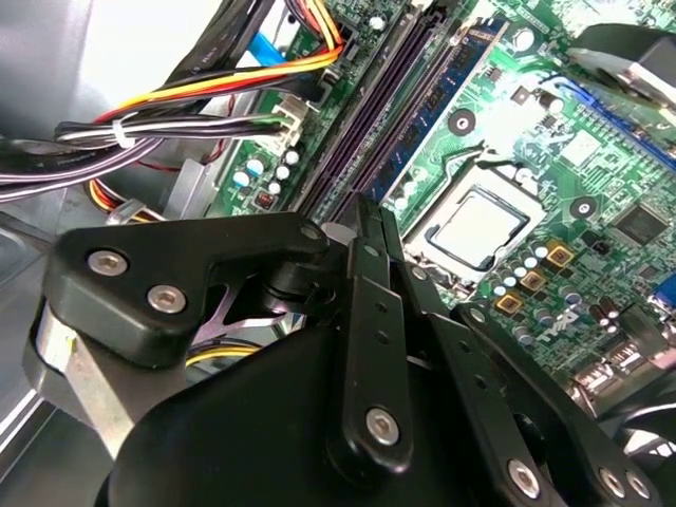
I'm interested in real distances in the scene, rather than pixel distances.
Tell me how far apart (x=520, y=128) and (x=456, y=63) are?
1.62 inches

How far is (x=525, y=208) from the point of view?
0.197 metres

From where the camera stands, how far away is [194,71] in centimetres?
13.4

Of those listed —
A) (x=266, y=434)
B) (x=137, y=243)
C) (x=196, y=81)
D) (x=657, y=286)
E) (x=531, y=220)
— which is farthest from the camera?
(x=657, y=286)

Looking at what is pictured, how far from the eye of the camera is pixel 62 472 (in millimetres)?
201

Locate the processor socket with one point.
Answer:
[481,226]

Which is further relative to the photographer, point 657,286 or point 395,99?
point 657,286

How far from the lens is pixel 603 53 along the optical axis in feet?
0.396

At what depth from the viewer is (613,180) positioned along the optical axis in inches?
7.57

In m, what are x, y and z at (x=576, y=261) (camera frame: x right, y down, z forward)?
(0.125, 0.006, 0.216)

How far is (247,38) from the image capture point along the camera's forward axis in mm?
133

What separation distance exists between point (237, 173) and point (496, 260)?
0.446ft

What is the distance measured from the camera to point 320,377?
7.9cm

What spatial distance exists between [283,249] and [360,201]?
0.065 meters

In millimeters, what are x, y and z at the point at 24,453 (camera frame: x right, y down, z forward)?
(-146, 95, 193)

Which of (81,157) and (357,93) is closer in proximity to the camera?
(81,157)

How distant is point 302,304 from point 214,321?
25mm

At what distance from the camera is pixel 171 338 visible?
0.071 m
